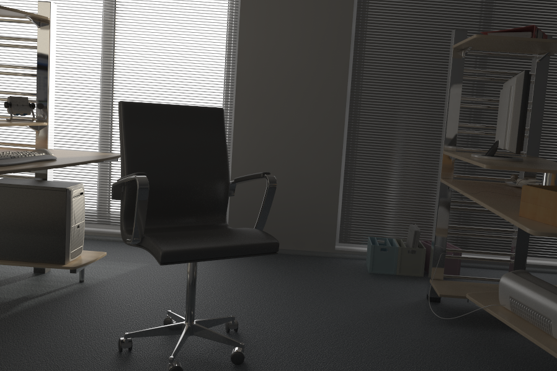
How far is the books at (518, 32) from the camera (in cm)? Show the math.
Edges: (481, 32), (547, 36)
Physical span: about 34.3 cm
Span in the image = sqrt((547 - 481)^2 + (36 - 32)^2) = 66 px
Focal length: about 550 px
Distance = focal length * physical span / span in the image = 550 * 34.3 / 66 = 285.8 cm
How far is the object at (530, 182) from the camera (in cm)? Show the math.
Edges: (517, 184), (541, 182)
Physical span: about 13.5 cm
Span in the image = sqrt((541 - 517)^2 + (184 - 182)^2) = 24 px
Distance = focal length * physical span / span in the image = 550 * 13.5 / 24 = 309.4 cm
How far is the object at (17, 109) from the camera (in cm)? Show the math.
Edges: (4, 106), (35, 106)
Physical span: about 17.5 cm
Span in the image = 35 - 4 = 31 px
Distance = focal length * physical span / span in the image = 550 * 17.5 / 31 = 310.5 cm
